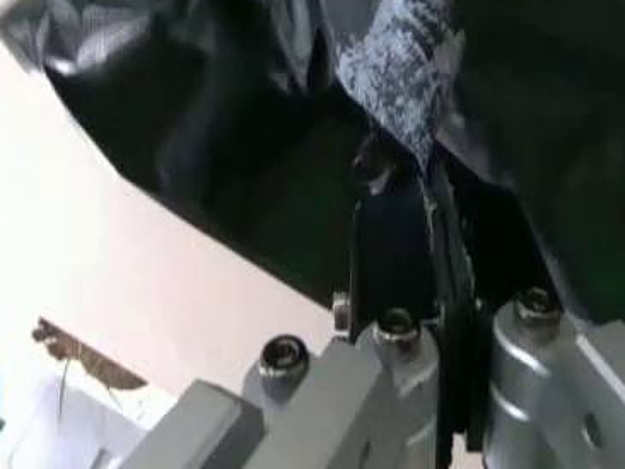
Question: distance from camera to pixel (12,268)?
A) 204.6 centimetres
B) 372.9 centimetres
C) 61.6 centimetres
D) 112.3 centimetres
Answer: C) 61.6 centimetres

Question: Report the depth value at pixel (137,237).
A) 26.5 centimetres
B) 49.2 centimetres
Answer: B) 49.2 centimetres

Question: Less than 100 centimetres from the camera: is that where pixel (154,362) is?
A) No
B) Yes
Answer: B) Yes

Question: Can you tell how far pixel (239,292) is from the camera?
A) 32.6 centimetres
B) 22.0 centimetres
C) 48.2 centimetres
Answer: C) 48.2 centimetres

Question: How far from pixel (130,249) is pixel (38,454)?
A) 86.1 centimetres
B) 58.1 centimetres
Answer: A) 86.1 centimetres

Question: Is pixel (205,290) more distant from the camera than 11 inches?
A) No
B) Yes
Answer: B) Yes

